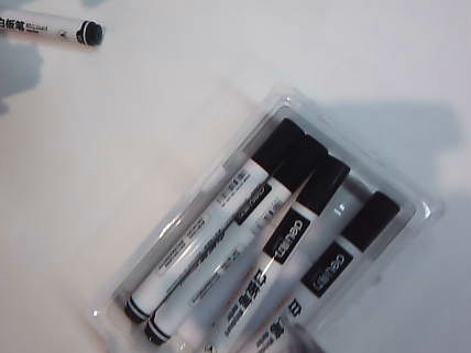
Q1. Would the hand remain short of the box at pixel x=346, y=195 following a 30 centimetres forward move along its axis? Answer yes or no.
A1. No.

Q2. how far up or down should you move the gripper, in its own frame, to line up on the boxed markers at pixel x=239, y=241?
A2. 11.5 centimetres down.

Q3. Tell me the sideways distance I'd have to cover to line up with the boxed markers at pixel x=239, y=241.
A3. 4.2 centimetres to the right.

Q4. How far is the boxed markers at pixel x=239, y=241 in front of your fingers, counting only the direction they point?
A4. Approx. 14.1 centimetres.

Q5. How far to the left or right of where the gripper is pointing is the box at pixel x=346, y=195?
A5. 10.0 centimetres to the right.

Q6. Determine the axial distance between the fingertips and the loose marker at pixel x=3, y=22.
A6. Approx. 25.8 centimetres.

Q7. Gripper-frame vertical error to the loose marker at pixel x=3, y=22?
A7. 3.3 centimetres down.

